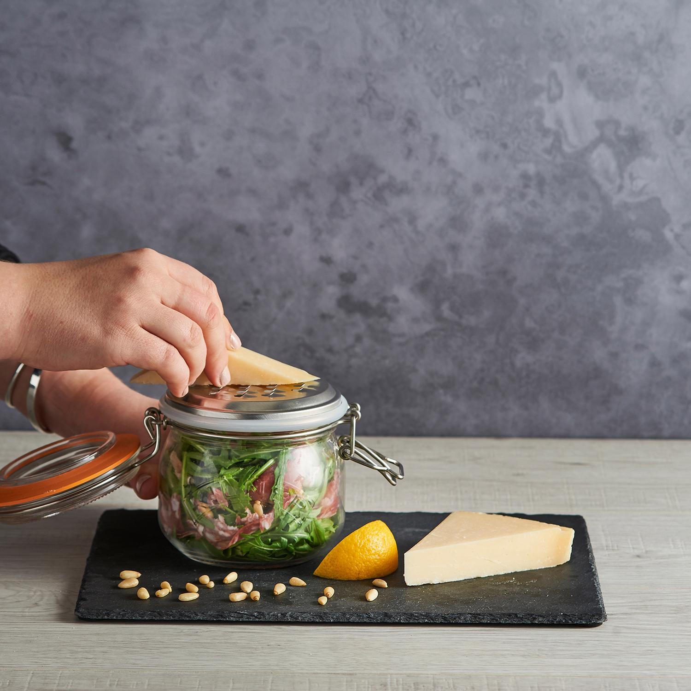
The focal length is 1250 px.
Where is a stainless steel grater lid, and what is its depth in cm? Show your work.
Location: (257, 407)
Edges: (160, 408), (347, 406)
Size in the image = sqrt((347 - 160)**2 + (408 - 406)**2) = 187 px
Actual size ~ 10.1 cm
Depth = focal length * actual size / size in the image = 1250 * 10.1 / 187 = 67.5 cm
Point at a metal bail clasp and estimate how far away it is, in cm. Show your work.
Location: (365, 451)
Edges: (341, 421), (395, 483)
Size in the image = sqrt((395 - 341)**2 + (483 - 421)**2) = 82 px
Actual size ~ 4.7 cm
Depth = focal length * actual size / size in the image = 1250 * 4.7 / 82 = 71.6 cm
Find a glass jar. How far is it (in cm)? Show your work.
Location: (257, 471)
Edges: (160, 498), (394, 461)
Size in the image = sqrt((394 - 160)**2 + (498 - 461)**2) = 237 px
Actual size ~ 12.9 cm
Depth = focal length * actual size / size in the image = 1250 * 12.9 / 237 = 68.0 cm
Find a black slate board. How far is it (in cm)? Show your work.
Location: (348, 600)
Edges: (87, 576), (601, 596)
Size in the image = sqrt((601 - 87)**2 + (596 - 576)**2) = 514 px
Actual size ~ 27.6 cm
Depth = focal length * actual size / size in the image = 1250 * 27.6 / 514 = 67.1 cm
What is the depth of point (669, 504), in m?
0.821
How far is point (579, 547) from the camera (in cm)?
73.2
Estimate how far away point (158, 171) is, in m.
0.961
